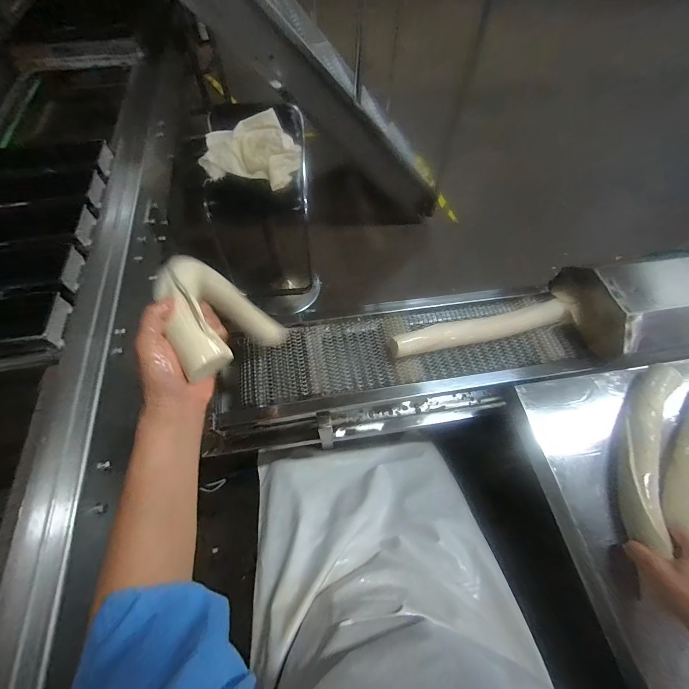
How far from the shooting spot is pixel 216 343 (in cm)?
34.9

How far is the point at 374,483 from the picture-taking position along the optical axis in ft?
2.16

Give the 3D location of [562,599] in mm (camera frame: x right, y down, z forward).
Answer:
(333, 391, 489)

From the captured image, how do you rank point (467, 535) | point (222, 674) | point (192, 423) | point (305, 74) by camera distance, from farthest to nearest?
point (305, 74), point (467, 535), point (192, 423), point (222, 674)

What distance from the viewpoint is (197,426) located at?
353mm

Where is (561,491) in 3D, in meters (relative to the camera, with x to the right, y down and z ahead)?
(0.338, 0.230, 0.499)

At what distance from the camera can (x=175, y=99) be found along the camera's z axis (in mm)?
1226

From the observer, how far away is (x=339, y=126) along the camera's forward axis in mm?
1403

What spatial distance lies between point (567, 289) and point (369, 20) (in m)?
2.08

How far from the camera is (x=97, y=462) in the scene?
1.619 ft

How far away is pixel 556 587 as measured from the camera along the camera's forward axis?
0.50 metres

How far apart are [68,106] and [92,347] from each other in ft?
3.29

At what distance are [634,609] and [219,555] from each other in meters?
1.15

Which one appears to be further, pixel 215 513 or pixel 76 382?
pixel 215 513

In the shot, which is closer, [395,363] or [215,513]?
[395,363]

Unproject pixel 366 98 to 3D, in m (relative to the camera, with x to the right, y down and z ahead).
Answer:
(0.116, -1.309, 1.698)

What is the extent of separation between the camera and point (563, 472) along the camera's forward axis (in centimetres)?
51.0

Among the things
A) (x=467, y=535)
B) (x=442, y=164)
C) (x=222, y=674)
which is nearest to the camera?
(x=222, y=674)

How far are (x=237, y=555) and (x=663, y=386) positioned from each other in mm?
1298

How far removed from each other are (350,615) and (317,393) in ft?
1.04

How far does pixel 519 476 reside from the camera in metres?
0.57

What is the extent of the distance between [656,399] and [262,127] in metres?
1.30

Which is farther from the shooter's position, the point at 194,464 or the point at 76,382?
the point at 76,382
